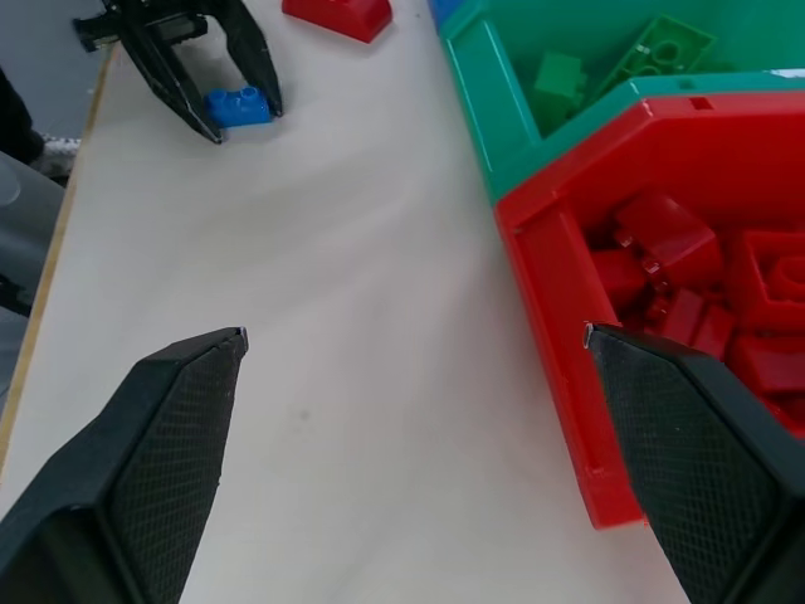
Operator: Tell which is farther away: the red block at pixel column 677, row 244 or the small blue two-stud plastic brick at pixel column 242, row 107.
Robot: The small blue two-stud plastic brick is farther.
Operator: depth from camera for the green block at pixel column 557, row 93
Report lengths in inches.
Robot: That's 8.9 in.
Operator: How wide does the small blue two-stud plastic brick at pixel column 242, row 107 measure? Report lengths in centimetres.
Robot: Close to 1.6 cm.
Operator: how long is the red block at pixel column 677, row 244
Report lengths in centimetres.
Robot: My estimate is 4.0 cm.
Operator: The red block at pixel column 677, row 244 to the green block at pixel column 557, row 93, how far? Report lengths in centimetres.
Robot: The distance is about 9.7 cm.
